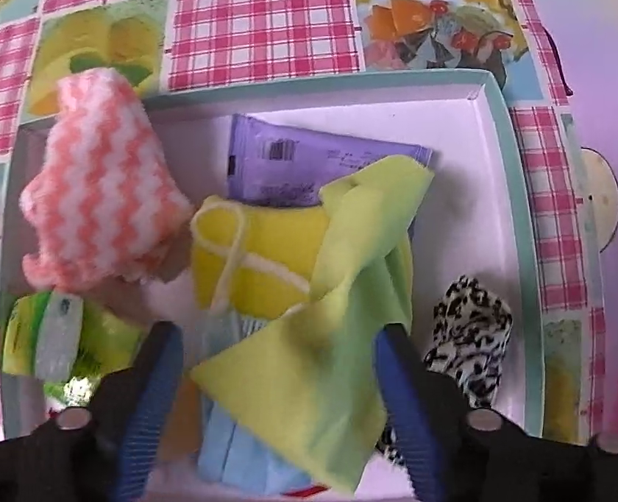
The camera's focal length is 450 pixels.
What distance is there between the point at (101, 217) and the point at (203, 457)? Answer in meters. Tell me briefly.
I'd say 0.120 m.
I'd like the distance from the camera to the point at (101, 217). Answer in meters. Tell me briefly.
Roughly 0.187 m.
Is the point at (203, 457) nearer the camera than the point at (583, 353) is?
yes
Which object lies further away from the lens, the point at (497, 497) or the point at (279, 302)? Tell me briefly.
I'd go with the point at (279, 302).
